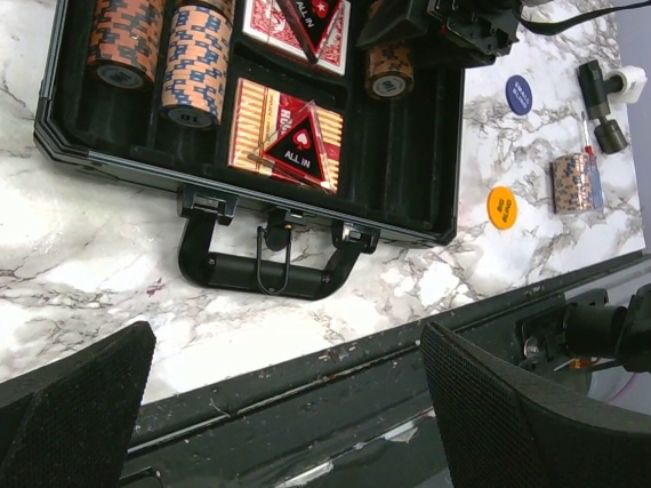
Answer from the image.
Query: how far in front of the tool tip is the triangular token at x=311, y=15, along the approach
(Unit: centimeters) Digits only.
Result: 29
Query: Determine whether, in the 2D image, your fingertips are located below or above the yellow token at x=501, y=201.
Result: Below.
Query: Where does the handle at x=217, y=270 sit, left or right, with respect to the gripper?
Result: left
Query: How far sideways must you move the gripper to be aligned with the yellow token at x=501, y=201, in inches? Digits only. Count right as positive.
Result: 9
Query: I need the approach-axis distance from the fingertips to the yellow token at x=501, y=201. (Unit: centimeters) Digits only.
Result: 31
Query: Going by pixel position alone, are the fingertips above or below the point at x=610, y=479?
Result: Above.
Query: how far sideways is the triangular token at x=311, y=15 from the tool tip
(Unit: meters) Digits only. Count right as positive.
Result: 0.01
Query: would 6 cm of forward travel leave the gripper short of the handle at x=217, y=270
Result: Yes.
